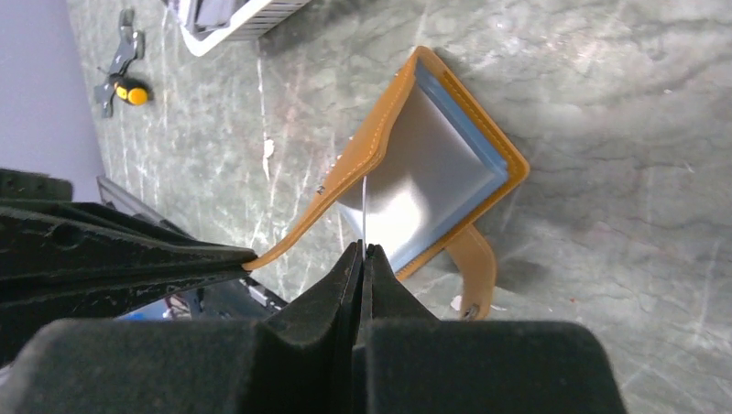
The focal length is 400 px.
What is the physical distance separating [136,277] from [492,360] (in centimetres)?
15.2

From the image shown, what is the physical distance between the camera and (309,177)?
26.9cm

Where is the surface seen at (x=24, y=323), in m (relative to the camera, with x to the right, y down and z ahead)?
(-0.099, 0.034, 0.119)

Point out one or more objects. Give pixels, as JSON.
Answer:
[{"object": "open card holder", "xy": [352, 157]}]

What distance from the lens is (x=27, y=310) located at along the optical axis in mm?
119

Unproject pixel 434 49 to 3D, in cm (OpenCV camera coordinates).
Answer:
(3.1, -7.1, 17.7)

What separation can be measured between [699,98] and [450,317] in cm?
14.4

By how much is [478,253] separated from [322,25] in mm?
152

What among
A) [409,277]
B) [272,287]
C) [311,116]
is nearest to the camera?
[409,277]

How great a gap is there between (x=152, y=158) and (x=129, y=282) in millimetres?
392

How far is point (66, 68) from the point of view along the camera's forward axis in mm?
621

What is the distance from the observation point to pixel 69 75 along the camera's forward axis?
62.6 centimetres

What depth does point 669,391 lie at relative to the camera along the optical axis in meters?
0.143

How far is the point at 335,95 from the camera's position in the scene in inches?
9.07

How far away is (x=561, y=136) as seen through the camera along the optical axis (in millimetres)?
148

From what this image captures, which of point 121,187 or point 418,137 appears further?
point 121,187

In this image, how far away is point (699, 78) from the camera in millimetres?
115

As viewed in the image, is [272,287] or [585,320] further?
[272,287]
